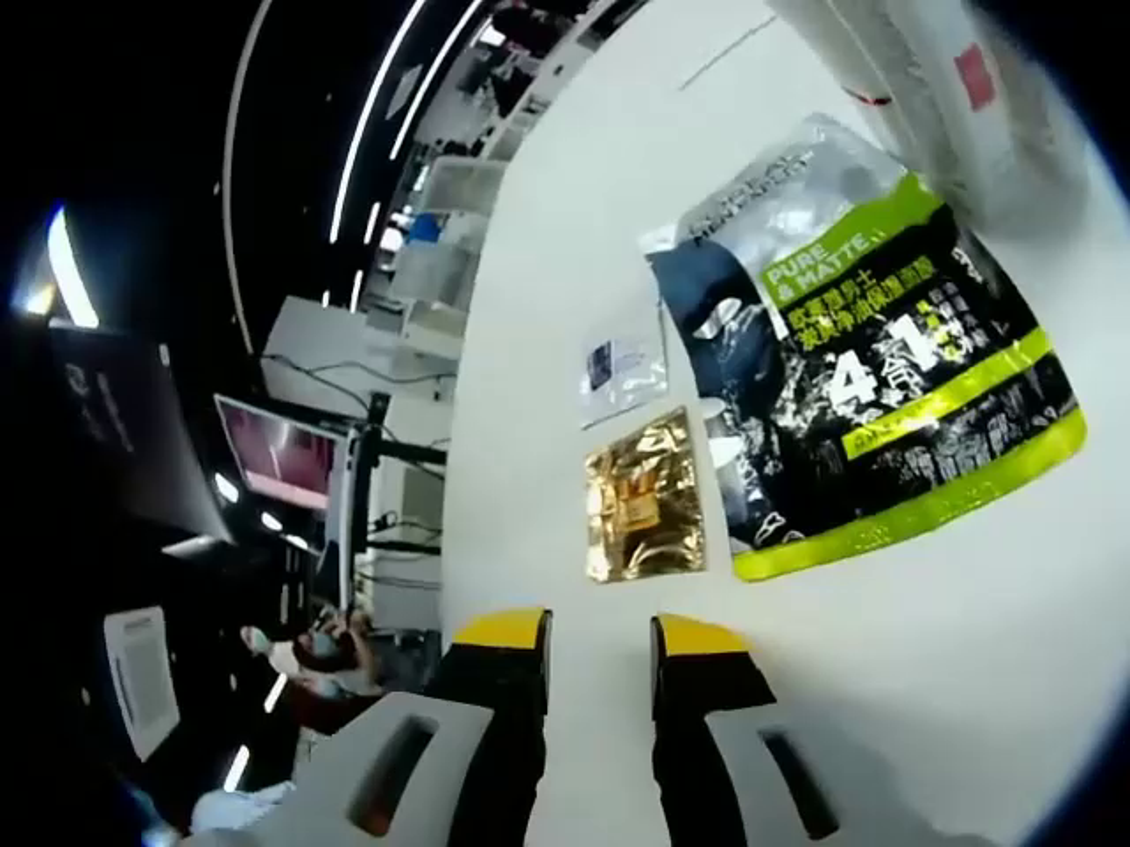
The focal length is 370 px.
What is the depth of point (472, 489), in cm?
34.6
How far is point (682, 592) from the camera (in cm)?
12.6
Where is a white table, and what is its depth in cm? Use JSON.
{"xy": [583, 212], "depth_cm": 26.5}
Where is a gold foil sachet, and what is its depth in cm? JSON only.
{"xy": [645, 494], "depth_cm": 15.2}
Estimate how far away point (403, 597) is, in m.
1.42
